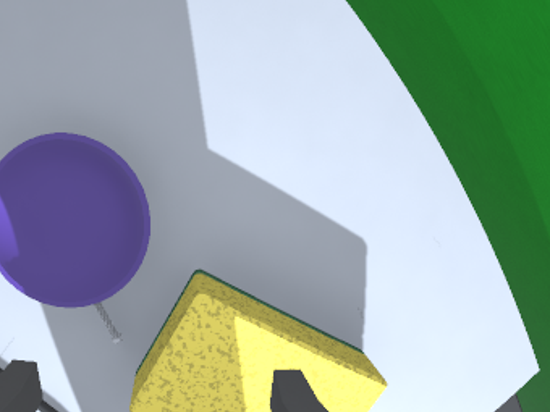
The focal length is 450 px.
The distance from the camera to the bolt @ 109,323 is 21 cm.
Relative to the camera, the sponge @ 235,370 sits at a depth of 19 cm.
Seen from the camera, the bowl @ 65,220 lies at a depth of 20 cm.
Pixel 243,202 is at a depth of 22 cm.
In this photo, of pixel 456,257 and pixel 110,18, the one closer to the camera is pixel 110,18.
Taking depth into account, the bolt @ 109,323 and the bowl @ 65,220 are 6 cm apart.
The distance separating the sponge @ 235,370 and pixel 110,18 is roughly 18 cm.
